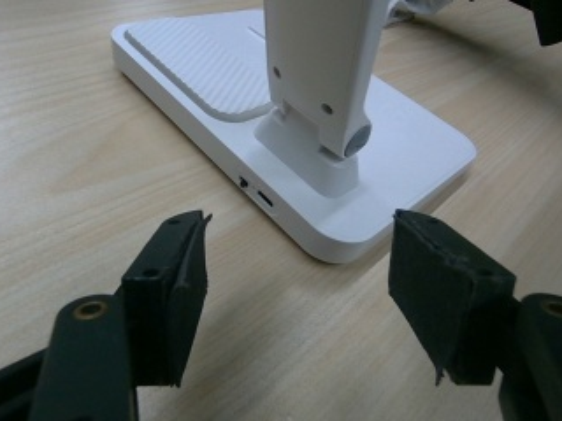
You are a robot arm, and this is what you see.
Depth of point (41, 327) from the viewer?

Roughly 110 millimeters.

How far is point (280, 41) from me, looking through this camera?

Roughly 117 millimeters.

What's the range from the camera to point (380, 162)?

Roughly 169 millimeters.

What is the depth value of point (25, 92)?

Roughly 174 millimeters.

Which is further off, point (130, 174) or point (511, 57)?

Point (511, 57).

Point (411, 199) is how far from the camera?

Roughly 156 millimeters.

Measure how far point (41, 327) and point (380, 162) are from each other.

Roughly 140 millimeters.

